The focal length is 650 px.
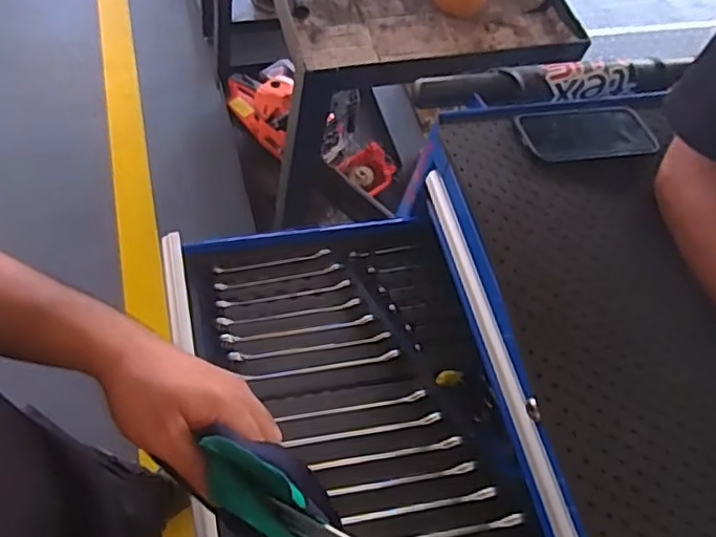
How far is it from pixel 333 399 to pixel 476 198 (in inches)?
10.55

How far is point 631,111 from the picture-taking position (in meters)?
0.812

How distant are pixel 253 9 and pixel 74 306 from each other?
6.227ft

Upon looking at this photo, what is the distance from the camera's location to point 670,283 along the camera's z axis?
0.687 meters

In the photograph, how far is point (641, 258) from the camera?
0.693 m

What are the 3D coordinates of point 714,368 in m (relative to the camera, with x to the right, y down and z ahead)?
(0.325, 0.092, 0.649)

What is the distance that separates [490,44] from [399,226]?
0.413 meters

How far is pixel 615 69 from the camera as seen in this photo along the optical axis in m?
0.881

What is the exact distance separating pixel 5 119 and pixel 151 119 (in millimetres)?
490

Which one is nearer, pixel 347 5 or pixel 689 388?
pixel 689 388

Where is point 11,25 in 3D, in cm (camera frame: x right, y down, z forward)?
(-113.3, -79.5, 197.3)

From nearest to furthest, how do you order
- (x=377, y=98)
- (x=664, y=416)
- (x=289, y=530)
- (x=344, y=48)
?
(x=289, y=530), (x=664, y=416), (x=344, y=48), (x=377, y=98)

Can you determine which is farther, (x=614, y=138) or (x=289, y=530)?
(x=614, y=138)

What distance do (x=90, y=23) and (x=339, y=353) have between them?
183.3 centimetres

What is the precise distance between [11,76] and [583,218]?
1978 millimetres

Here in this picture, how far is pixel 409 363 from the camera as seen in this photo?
770mm

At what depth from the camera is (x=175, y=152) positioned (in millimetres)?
2051

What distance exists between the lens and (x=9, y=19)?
1.983 meters

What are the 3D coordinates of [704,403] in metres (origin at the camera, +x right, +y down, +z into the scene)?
(0.306, 0.121, 0.628)

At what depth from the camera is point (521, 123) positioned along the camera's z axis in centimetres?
74.7

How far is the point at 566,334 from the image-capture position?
2.097ft

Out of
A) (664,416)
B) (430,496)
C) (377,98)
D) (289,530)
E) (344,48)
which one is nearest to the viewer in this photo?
(289,530)

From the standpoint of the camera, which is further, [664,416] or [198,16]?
[198,16]
